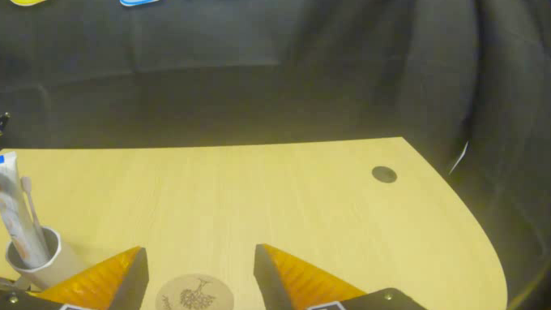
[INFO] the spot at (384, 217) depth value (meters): 0.42
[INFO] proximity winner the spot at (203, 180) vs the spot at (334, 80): spot at (203, 180)
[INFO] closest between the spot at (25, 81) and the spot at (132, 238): spot at (132, 238)
